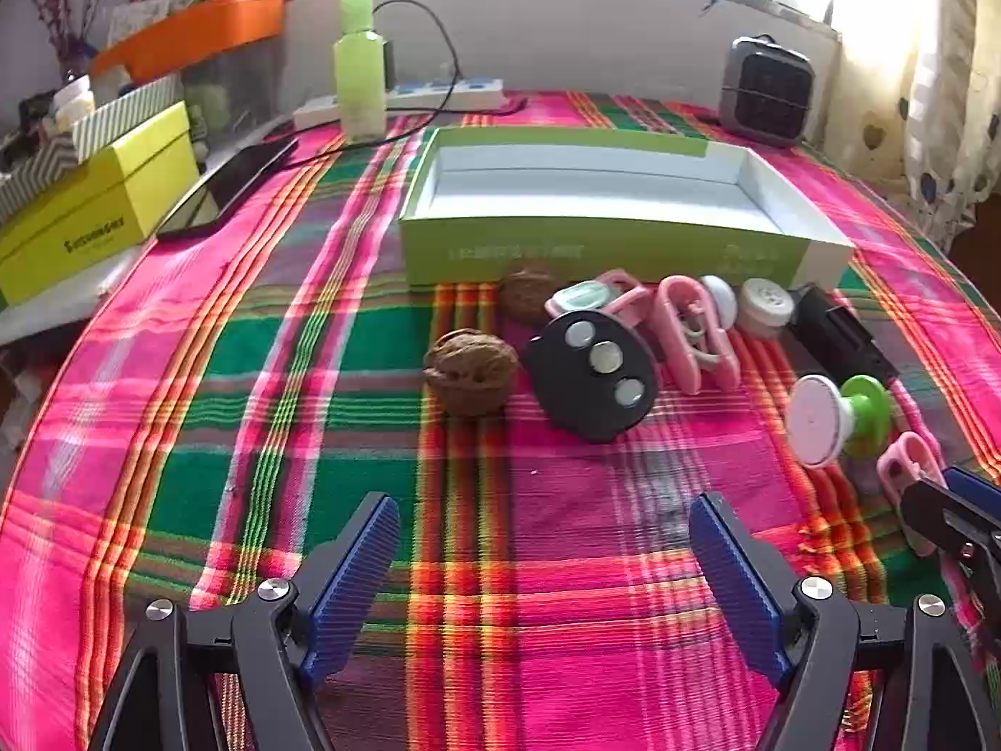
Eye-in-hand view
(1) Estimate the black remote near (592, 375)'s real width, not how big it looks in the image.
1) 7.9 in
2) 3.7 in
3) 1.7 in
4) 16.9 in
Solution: 3
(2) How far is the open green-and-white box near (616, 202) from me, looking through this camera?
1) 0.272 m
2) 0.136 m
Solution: 1
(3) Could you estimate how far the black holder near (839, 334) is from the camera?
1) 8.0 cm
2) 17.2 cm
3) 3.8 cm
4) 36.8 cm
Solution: 2
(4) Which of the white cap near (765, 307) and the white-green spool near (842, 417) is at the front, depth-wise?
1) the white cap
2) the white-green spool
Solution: 2
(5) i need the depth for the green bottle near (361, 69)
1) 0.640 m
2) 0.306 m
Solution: 2
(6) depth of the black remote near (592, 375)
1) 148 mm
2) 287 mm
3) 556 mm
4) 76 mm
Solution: 1
